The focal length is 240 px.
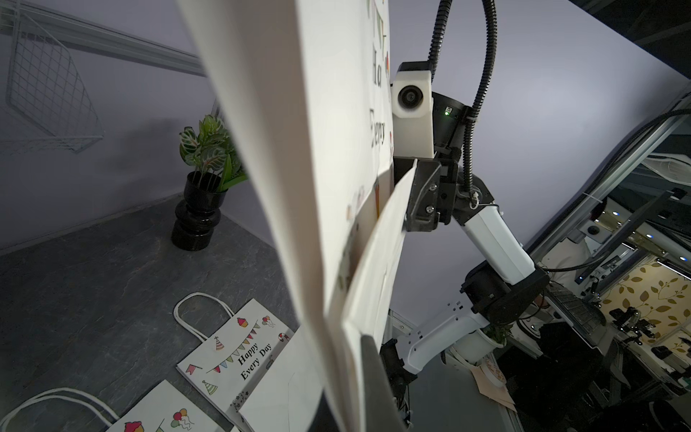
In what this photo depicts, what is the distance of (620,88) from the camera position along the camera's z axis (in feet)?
1.881

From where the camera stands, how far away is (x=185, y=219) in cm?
59.9

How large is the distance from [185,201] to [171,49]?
1.044ft

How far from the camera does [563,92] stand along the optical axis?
597mm

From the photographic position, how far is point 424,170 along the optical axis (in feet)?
0.663

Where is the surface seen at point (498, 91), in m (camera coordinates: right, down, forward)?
(0.384, -0.292, 0.620)

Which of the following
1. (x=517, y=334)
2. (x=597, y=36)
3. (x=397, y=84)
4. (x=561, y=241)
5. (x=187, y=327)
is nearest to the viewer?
(x=397, y=84)

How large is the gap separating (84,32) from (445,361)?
1.134 metres

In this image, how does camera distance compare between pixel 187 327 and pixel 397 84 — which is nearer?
pixel 397 84

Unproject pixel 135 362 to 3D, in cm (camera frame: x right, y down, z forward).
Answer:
(-36.2, 23.8, 41.0)

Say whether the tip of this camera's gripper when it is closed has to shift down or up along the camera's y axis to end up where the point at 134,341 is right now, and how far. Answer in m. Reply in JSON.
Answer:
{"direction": "down", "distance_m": 0.164}

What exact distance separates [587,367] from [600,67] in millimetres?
1731

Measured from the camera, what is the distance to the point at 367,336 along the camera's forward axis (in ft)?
0.298

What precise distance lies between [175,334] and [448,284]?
745mm

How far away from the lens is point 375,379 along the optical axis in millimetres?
71

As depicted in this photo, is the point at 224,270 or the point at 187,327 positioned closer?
the point at 187,327

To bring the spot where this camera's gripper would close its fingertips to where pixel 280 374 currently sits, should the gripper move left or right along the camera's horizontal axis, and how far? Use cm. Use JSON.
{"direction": "left", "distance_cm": 13.9}

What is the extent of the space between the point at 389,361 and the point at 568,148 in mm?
673

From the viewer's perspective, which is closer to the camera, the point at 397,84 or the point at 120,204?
the point at 397,84

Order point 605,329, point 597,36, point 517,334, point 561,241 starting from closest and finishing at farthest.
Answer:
1. point 597,36
2. point 561,241
3. point 605,329
4. point 517,334

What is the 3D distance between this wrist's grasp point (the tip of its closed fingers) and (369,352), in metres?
0.015

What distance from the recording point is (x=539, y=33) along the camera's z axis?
573 mm

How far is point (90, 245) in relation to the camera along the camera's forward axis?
1.701 ft

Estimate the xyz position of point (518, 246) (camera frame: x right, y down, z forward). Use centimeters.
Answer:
(27.0, 5.0, 38.5)

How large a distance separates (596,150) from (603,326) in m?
0.522

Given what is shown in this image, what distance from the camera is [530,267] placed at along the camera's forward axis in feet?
1.323

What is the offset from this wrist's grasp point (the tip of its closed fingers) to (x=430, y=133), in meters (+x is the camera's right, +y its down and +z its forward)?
(0.070, -0.114, 0.113)
